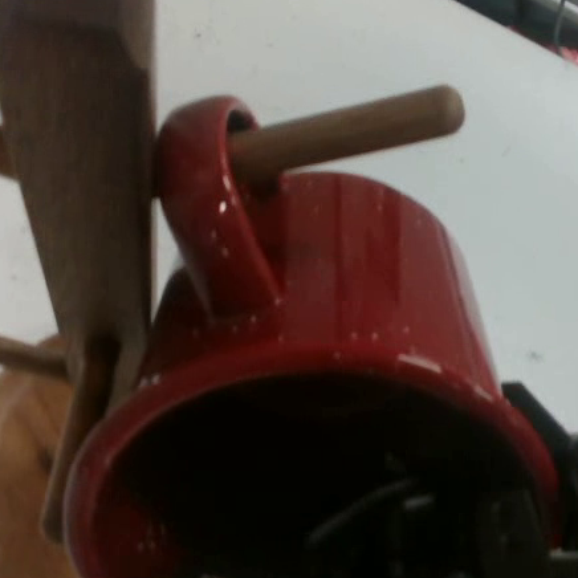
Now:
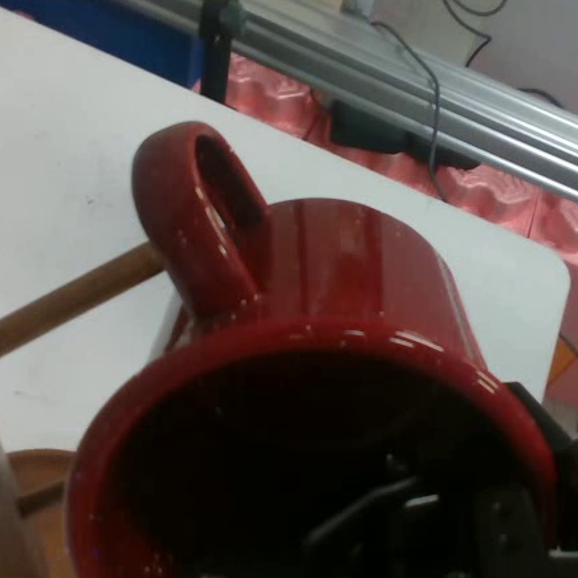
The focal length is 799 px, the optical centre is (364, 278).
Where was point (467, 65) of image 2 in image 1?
out of view
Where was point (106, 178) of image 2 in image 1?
[215, 10]
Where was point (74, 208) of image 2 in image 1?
[181, 40]
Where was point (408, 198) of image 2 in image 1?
[543, 61]
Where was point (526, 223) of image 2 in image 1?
out of view
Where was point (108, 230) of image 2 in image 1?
[216, 67]
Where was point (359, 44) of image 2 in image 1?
out of view
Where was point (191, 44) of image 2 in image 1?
out of view
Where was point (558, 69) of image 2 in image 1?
out of view
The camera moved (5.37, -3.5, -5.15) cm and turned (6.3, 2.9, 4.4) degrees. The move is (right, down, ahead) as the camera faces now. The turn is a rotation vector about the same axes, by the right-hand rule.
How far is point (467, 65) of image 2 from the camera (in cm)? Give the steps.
In image 1: out of view, so can't triangulate
Estimated depth ≈ 103.8 cm
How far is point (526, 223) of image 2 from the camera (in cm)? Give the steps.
In image 1: out of view, so can't triangulate
Estimated depth ≈ 102.5 cm
